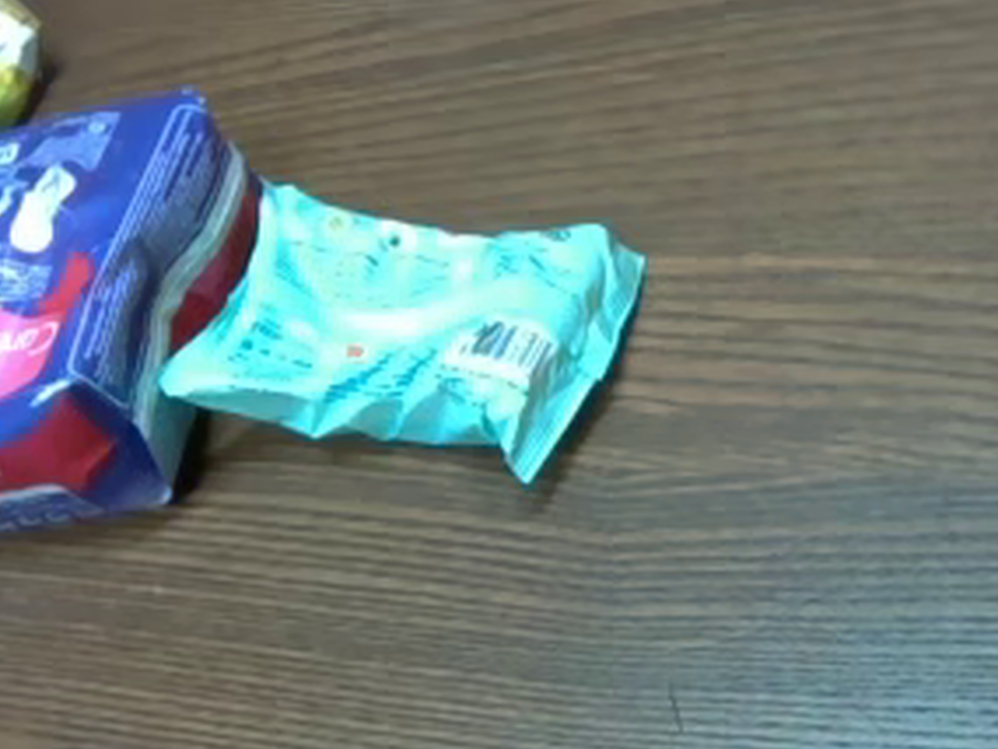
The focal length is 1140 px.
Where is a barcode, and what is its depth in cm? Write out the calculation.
Pixel: (509, 348)
Endpoints: (468, 339), (549, 360)
Size in pixels = √((549 - 468)² + (360 - 339)²) = 84 px
True size ≈ 2.3 cm
Distance from the camera = focal length · true size / size in pixels = 1140 · 2.3 / 84 = 31.2 cm
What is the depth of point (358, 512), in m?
0.316
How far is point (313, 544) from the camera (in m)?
0.315
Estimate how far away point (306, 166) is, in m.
0.397
